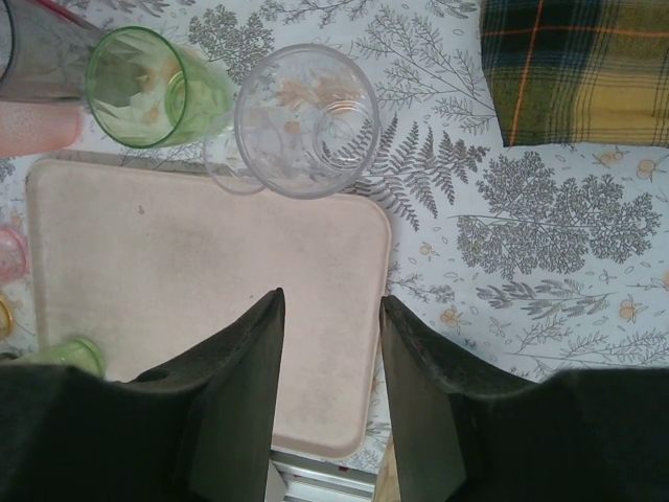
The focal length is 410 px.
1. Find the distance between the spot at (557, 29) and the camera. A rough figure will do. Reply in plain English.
The image puts the spot at (557, 29) at a depth of 11 in.
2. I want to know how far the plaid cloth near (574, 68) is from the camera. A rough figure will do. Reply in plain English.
The camera is separated from the plaid cloth near (574, 68) by 11 in.
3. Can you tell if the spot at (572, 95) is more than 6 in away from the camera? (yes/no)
yes
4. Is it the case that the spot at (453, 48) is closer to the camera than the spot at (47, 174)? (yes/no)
yes
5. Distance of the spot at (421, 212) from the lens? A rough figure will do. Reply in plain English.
Judging by eye, the spot at (421, 212) is 14 in from the camera.
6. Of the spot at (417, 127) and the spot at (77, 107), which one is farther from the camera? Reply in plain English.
Seen from the camera, of the spot at (77, 107) and the spot at (417, 127) the further one is the spot at (77, 107).
